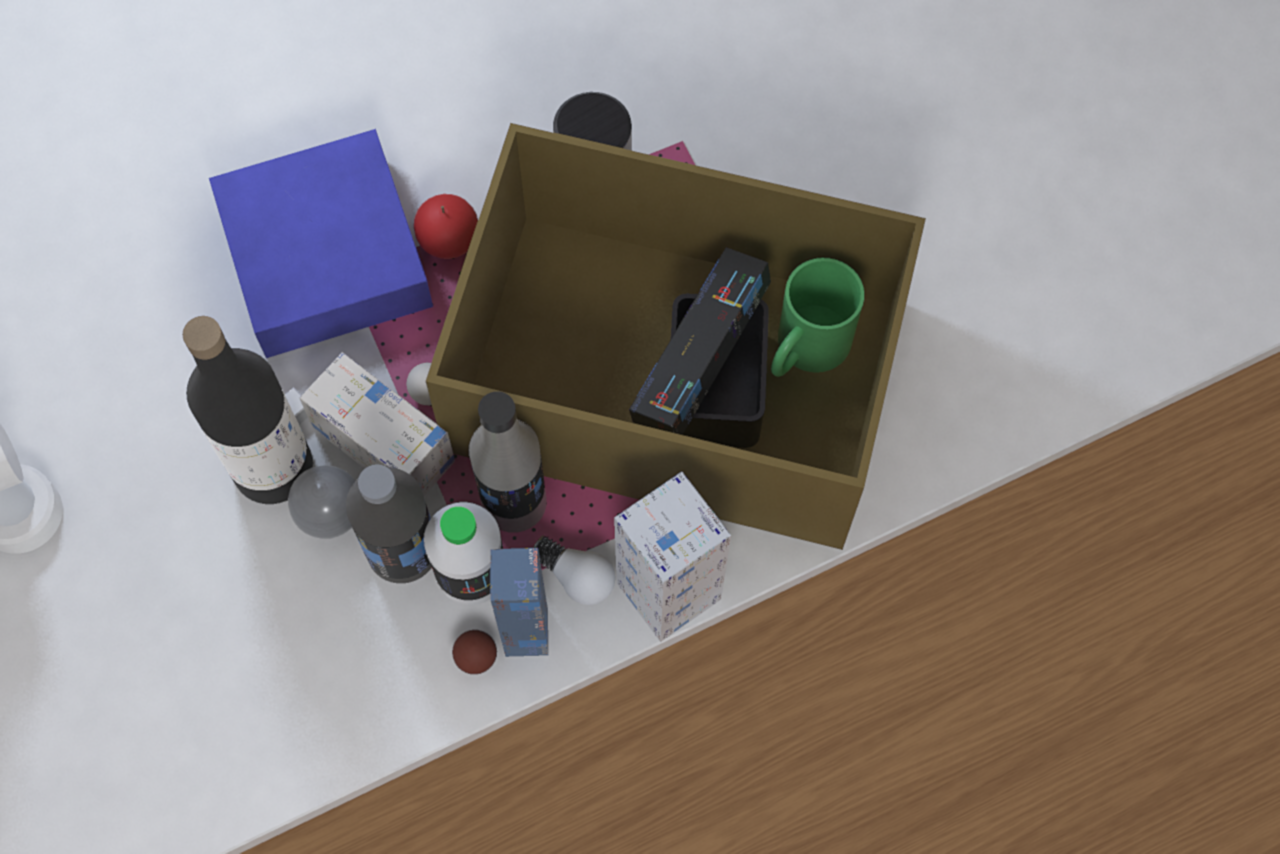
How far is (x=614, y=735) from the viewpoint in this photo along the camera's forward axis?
7.858ft

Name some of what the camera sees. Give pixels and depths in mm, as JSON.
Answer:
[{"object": "box", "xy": [320, 243], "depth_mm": 1732}]

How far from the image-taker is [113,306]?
177.5 centimetres

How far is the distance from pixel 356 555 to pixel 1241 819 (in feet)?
4.229

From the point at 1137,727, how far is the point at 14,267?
150.0cm

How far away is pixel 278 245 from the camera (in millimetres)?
1731

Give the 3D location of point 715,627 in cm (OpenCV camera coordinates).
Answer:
(10.0, 26.7, 244.8)

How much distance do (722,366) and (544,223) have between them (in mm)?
230

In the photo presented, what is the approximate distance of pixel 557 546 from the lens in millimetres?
1651

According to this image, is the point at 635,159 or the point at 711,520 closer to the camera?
the point at 711,520

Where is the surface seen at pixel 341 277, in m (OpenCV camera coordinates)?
(-0.279, -0.140, 1.719)

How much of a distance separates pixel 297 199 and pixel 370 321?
0.134 meters

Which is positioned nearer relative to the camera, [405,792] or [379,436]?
[379,436]

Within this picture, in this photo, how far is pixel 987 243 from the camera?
180.2cm

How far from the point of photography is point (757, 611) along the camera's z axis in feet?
8.059

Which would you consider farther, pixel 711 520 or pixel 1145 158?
pixel 1145 158

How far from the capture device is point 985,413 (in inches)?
68.36

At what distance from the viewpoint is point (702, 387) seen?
1.639 metres
